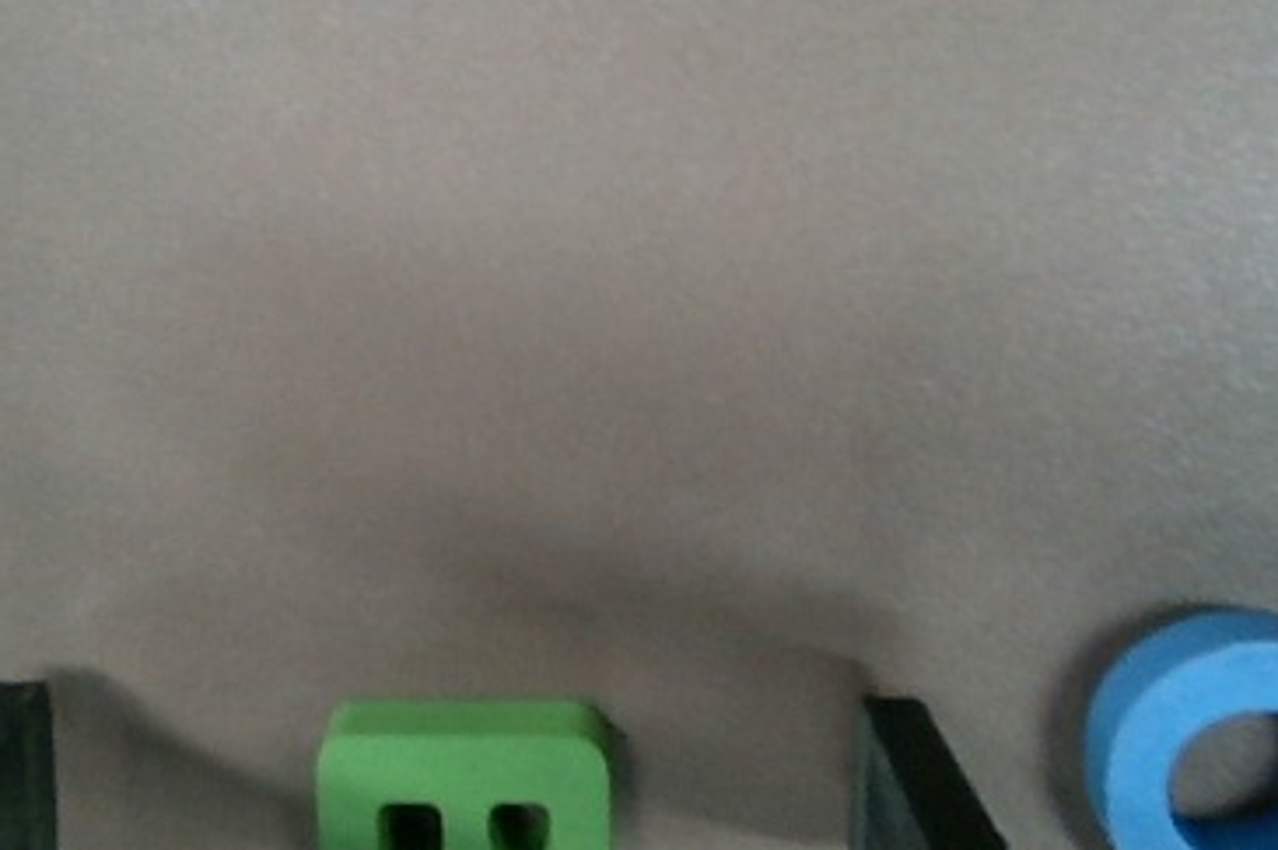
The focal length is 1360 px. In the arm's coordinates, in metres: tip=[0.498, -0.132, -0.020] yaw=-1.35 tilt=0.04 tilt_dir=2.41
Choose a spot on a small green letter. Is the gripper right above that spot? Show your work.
Small green letter: pixel (463, 809)
Going straight down, the gripper lands at: (454, 758)
Offset right in the image ≈ 0.003 m
Offset up in the image ≈ 0.005 m (as if seen from straight overhead; perspective puts the point's pixel below the landing spot)
Image right, in the arm's axes = (cos(yaw), sin(yaw)) = (cos(-1.35), sin(-1.35)) = (0.219, -0.976)
Image up, in the arm's axes = (-sin(yaw), cos(yaw)) = (0.976, 0.219)
Move = offset right × image right + offset up × image up = 0.003 × (0.219, -0.976) + 0.005 × (0.976, 0.219) = (0.006, -0.002) m
Goal = tip + move = (0.498, -0.132) + (0.006, -0.002) = (0.504, -0.134) m
Length of the move = √(0.006² + (-0.002)²) = 0.006 m
Lined up (within 0.02 m)? 0.006 < 0.02, so yes
